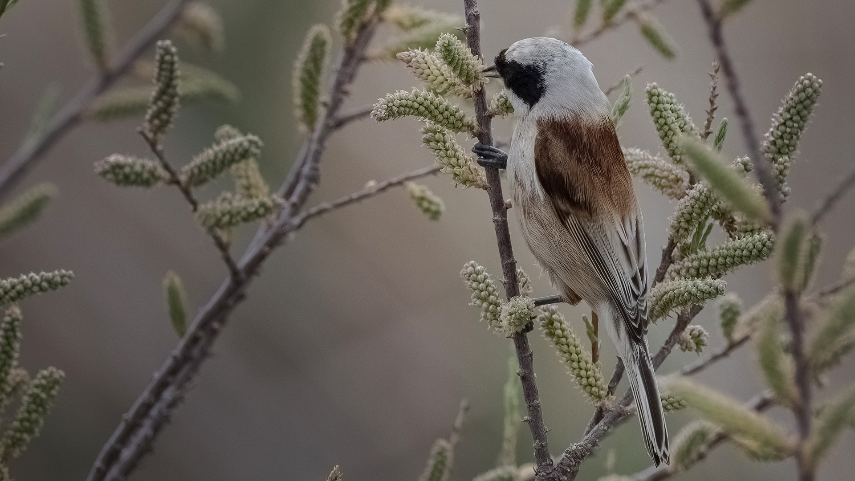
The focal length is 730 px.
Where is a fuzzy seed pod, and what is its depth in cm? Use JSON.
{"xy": [790, 128], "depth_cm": 14.0}
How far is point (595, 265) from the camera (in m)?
0.200
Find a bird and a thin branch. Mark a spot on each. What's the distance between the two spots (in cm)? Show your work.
Bird: pixel (579, 205), depth ≈ 20.1 cm
Thin branch: pixel (360, 196), depth ≈ 18.2 cm
Gap in the image plane ≈ 5.8 cm
Depth gap = 20.1 − 18.2 = 1.9 cm
Distance = √(gap in the image plane² + depth gap²) = √(5.8² + 1.9²) = 6.1 cm
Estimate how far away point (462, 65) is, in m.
0.144
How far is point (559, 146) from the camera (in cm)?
20.2
